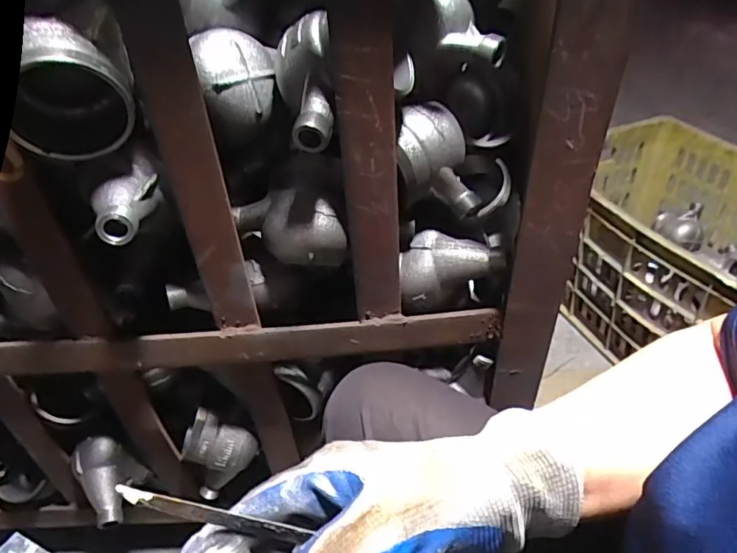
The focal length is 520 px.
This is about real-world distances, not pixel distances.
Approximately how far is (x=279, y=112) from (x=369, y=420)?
0.828 ft

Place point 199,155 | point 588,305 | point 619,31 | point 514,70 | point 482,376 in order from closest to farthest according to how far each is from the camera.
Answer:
point 619,31 < point 199,155 < point 514,70 < point 482,376 < point 588,305

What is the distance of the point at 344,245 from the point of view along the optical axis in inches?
16.74

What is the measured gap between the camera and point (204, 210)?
1.299 ft

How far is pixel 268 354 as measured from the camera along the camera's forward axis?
0.488 meters

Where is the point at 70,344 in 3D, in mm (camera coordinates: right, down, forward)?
(-275, 63, 475)

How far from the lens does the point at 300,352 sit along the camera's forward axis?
1.605 feet

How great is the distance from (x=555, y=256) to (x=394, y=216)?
0.460 ft

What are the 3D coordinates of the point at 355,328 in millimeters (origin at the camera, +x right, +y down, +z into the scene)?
(-12, 48, 476)

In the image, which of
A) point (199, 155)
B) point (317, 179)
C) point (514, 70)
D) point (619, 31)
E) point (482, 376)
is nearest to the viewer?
point (619, 31)

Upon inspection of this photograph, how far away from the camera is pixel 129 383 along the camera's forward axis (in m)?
0.521

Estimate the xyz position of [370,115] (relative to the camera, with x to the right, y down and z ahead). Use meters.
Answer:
(0.001, -0.108, 0.348)

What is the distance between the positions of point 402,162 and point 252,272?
0.538 ft

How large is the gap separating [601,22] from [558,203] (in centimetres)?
12.7

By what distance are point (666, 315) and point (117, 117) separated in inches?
33.63

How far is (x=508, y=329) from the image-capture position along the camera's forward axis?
486 mm

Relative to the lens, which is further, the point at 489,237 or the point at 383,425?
the point at 489,237

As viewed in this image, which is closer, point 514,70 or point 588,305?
point 514,70

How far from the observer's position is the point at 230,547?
0.216 m

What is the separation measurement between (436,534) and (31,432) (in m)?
0.553

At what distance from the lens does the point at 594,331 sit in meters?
1.061

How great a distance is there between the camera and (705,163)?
112.5 cm

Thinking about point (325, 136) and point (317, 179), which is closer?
point (325, 136)
